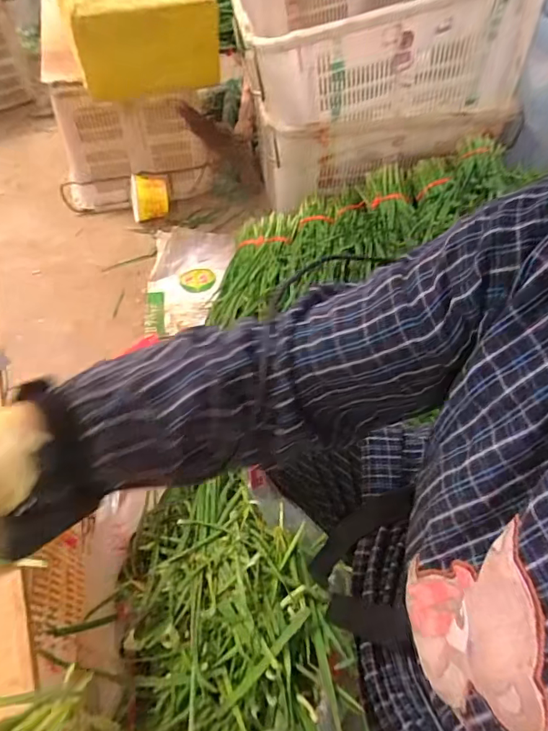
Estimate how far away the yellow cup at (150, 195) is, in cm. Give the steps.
Opposite edges: (144, 173), (144, 222)
Actual size: about 14.9 cm
Apparent size = 222 - 173 = 49 px
Focal length: about 470 px
Depth = focal length * actual size / apparent size = 470 * 14.9 / 49 = 142.9 cm
